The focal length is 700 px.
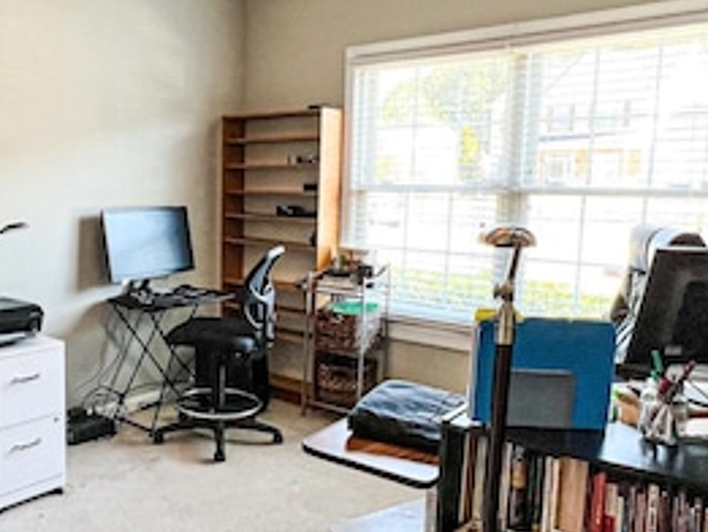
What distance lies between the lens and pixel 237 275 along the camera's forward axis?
4.58 metres

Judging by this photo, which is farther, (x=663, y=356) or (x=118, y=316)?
(x=118, y=316)

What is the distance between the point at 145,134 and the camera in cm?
391

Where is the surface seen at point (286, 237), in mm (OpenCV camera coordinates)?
(-461, -180, 4404)

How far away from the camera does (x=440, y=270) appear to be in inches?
162

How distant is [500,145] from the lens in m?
3.86

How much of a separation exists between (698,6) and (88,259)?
3064 mm

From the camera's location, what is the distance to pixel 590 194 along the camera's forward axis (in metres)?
3.63

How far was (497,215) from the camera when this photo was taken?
392 centimetres

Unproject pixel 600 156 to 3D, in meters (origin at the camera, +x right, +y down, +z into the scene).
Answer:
(1.11, -0.52, 3.60)

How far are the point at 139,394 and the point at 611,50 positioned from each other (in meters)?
3.05

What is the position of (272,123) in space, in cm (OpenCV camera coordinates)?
(-55, -90, 444)

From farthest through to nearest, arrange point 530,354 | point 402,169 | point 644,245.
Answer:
1. point 402,169
2. point 644,245
3. point 530,354

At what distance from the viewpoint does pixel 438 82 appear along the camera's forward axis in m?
4.00

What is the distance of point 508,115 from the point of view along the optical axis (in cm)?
380

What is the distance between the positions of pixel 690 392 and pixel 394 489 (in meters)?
1.53

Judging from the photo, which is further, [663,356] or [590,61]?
[590,61]

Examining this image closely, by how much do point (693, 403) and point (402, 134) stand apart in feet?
8.36

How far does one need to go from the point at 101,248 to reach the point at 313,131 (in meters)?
1.45

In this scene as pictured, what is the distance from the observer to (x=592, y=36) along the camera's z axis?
353 cm

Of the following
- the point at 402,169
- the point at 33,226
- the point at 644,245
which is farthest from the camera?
the point at 402,169

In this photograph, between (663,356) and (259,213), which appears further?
(259,213)

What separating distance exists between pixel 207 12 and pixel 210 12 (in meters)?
0.02
